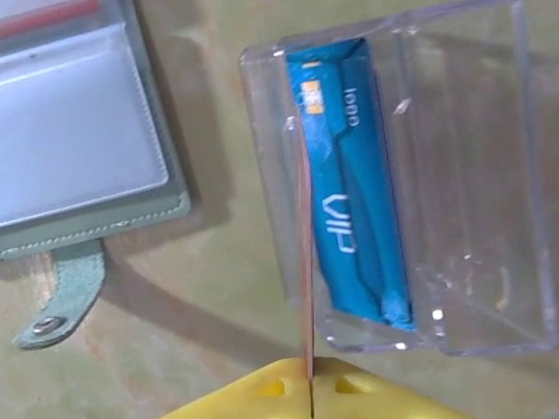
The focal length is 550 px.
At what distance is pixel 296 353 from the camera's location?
0.767 ft

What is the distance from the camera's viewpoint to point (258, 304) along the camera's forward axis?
22.9 cm

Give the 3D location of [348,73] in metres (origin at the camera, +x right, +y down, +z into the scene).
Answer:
(0.021, -0.041, 0.163)

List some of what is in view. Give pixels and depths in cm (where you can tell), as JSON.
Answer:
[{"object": "blue credit card", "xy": [346, 185], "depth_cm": 17.6}, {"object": "clear tray", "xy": [465, 185]}, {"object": "thin red-orange credit card", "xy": [307, 241]}]

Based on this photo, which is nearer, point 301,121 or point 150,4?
point 301,121

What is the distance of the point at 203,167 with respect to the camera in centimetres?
21.6

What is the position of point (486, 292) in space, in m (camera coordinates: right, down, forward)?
(0.084, 0.034, 0.221)

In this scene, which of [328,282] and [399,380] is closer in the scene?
[328,282]

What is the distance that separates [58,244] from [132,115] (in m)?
0.06

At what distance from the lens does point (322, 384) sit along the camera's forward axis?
81 mm

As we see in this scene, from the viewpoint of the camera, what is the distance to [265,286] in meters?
0.23

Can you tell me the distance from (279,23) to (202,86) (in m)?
0.04

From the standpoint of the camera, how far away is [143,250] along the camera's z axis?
0.744 feet

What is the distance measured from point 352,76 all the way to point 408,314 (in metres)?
0.08

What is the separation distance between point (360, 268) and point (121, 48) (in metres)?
0.12

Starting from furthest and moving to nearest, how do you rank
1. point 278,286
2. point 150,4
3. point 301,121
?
1. point 278,286
2. point 150,4
3. point 301,121

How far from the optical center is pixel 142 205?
214 mm

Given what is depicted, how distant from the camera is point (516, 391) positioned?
0.23m
